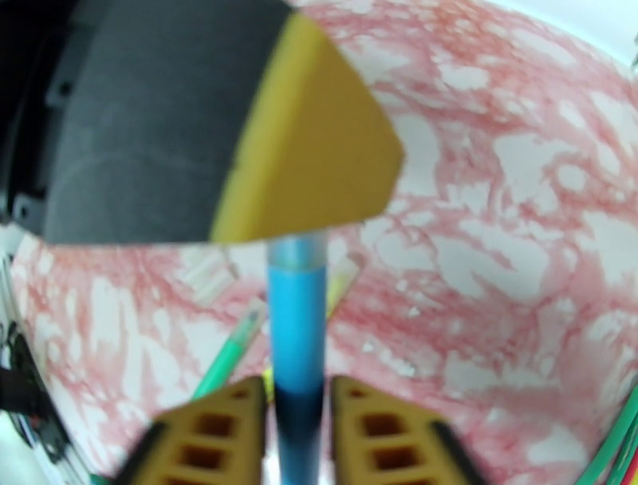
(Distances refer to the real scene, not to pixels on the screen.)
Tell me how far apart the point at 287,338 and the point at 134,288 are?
0.255 m

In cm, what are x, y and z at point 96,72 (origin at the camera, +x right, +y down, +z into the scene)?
(-3.0, -2.3, 3.7)

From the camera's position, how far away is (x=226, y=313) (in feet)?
0.786

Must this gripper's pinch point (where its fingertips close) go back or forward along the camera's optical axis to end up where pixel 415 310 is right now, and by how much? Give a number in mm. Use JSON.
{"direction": "forward", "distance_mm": 109}

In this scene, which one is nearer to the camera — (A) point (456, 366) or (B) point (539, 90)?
(A) point (456, 366)

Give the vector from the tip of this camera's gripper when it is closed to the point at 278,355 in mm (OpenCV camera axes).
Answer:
(-8, -17, -10)

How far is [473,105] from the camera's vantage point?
0.790ft

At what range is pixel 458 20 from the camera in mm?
286

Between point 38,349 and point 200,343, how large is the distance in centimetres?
28.6

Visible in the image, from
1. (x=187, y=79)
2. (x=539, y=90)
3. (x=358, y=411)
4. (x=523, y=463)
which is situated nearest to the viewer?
(x=187, y=79)

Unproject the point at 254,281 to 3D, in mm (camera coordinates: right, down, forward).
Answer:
(-35, 38, 242)

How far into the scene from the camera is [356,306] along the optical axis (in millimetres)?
212

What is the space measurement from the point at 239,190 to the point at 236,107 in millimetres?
11

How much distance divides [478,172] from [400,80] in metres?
0.119

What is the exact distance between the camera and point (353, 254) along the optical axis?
0.745 feet

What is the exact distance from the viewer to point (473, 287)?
7.53 inches

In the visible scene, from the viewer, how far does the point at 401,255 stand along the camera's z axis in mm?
216

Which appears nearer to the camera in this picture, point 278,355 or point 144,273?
point 278,355

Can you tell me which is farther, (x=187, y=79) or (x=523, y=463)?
(x=523, y=463)

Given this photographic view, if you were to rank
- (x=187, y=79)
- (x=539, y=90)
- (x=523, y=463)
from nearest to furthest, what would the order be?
(x=187, y=79), (x=523, y=463), (x=539, y=90)

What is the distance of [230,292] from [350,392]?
18.1 centimetres

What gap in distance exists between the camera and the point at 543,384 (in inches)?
5.84

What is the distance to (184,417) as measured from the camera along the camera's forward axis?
0.064 m

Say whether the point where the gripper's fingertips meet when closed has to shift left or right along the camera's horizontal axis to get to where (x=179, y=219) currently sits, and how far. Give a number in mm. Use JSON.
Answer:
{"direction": "left", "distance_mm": 19}

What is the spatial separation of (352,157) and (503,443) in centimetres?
20.9

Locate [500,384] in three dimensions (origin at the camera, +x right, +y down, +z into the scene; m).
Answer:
(0.124, 0.096, 0.161)

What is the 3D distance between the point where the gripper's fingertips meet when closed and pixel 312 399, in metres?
0.009
